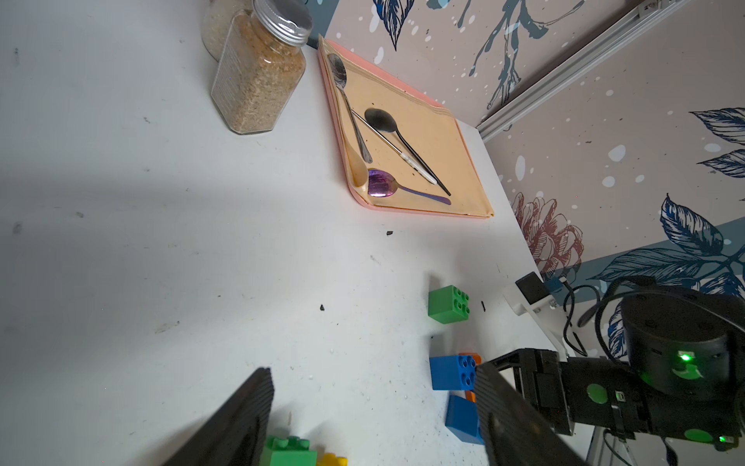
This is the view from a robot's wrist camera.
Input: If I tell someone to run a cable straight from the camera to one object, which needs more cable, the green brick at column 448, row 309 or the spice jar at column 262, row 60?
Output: the green brick
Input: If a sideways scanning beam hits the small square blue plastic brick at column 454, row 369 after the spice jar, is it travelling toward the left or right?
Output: right
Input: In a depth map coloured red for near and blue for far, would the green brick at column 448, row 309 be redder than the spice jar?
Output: no
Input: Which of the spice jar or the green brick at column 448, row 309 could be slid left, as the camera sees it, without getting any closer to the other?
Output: the spice jar
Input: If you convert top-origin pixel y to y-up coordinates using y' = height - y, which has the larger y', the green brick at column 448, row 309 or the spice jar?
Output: the spice jar
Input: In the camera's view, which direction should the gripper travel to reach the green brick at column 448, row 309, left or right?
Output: right
